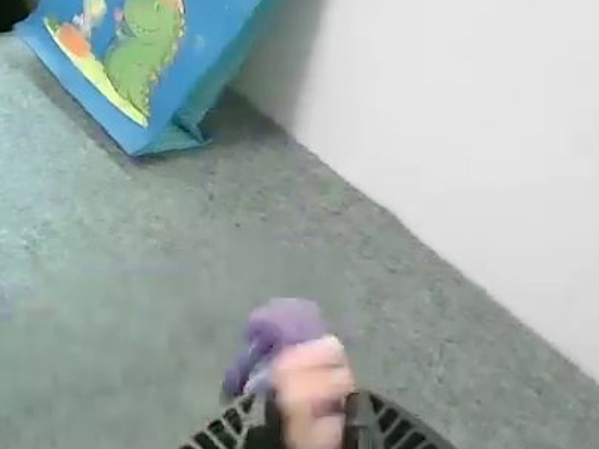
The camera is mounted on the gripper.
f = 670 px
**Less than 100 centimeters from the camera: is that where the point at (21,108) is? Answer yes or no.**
Yes.

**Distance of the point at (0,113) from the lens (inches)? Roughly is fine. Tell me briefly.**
The point at (0,113) is at a depth of 23 inches.

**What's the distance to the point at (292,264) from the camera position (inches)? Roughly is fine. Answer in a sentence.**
The camera is separated from the point at (292,264) by 20 inches.

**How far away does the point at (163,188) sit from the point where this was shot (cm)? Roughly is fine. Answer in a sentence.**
The camera is separated from the point at (163,188) by 55 centimeters.

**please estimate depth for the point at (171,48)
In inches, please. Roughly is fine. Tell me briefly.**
The depth of the point at (171,48) is 22 inches.

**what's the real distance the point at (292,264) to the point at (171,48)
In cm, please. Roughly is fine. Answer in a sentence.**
The segment joining the point at (292,264) and the point at (171,48) has a length of 20 centimeters.

